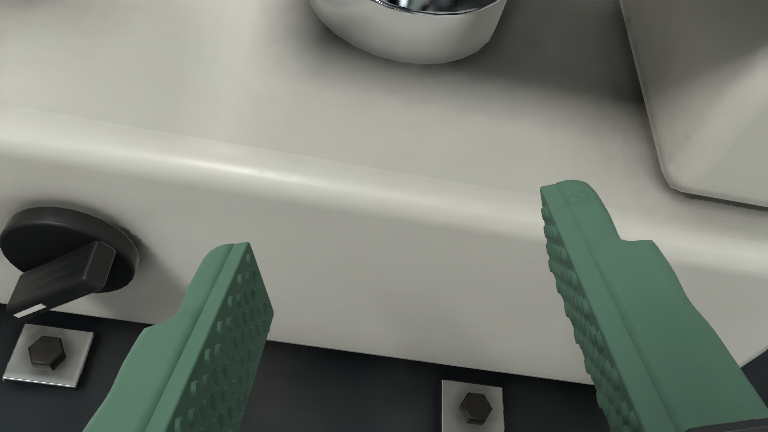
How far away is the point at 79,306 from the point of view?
304 millimetres

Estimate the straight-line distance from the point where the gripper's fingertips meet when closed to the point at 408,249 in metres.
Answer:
0.102

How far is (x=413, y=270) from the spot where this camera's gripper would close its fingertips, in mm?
114

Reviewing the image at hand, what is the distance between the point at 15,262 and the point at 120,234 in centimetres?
4.4

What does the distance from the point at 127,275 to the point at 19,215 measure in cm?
4.3

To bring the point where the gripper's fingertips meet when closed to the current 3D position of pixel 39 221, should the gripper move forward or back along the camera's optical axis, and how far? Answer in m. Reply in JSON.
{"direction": "forward", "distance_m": 0.083}

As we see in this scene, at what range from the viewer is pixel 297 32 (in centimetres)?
27.1

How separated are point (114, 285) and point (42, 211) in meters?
0.042

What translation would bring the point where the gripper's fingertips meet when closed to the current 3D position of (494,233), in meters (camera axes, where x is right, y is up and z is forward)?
(0.036, 0.002, 0.092)

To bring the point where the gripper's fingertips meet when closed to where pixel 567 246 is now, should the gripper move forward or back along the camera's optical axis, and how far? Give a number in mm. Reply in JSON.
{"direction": "back", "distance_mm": 32}

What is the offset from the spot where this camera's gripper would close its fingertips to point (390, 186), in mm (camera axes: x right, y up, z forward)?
(-1, 18, 84)

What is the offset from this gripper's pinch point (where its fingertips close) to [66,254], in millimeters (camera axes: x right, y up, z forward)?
(-118, -6, 95)

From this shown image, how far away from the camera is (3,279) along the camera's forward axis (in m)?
0.289

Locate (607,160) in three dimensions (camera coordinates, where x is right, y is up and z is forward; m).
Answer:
(0.085, 0.021, 0.262)

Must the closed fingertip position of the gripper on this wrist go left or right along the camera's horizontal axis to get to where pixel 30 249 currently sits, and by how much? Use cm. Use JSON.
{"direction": "left", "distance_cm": 13.2}

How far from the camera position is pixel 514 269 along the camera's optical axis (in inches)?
10.29

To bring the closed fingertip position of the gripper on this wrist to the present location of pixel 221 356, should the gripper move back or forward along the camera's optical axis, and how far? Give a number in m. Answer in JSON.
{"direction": "back", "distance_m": 0.030}

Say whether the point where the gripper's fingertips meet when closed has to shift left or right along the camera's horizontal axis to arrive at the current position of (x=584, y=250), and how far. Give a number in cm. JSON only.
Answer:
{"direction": "right", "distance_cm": 3.1}

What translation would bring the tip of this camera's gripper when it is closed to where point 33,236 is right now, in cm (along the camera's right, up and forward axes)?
(-12.7, 0.1, 9.0)

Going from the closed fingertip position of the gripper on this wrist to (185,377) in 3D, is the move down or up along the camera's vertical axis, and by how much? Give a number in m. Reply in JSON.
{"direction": "down", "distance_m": 0.018}
